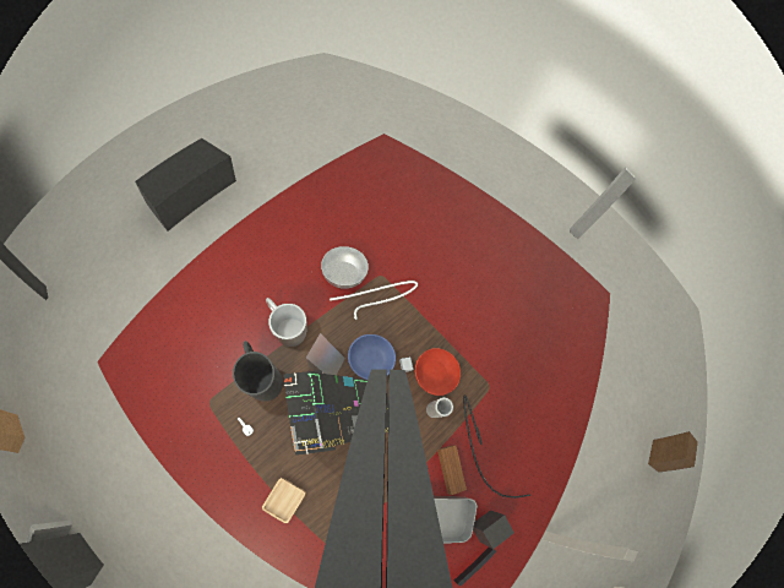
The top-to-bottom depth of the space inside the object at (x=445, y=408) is 5 cm.
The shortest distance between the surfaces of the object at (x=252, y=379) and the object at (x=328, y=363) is 6 cm.
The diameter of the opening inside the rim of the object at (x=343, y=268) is 10 cm.
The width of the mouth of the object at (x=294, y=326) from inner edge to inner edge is 7 cm.
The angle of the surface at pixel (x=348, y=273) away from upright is 90 degrees.
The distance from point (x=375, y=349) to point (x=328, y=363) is 11 cm.
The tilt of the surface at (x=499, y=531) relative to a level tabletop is 0 degrees.
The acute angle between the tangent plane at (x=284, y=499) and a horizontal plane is 0 degrees.
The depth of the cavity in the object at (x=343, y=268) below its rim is 3 cm.
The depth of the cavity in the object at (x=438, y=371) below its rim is 3 cm.
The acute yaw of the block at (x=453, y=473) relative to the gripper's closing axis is 77 degrees.
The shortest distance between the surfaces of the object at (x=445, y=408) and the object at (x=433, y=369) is 1 cm.
